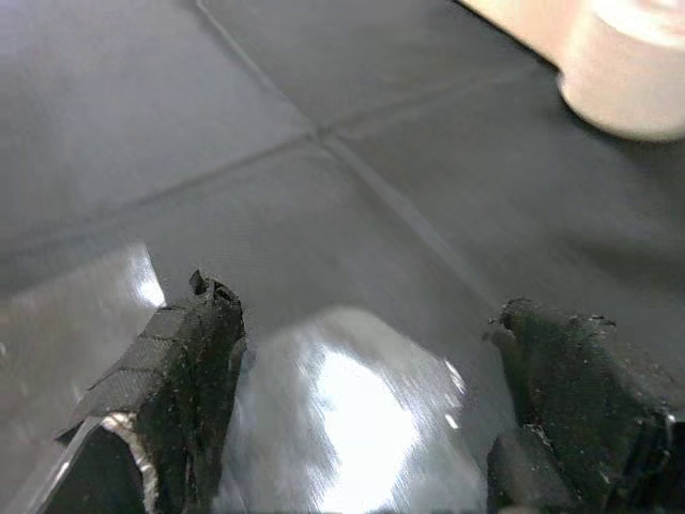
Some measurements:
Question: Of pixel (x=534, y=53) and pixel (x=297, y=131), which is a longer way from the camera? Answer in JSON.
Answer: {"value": "pixel (x=534, y=53)"}

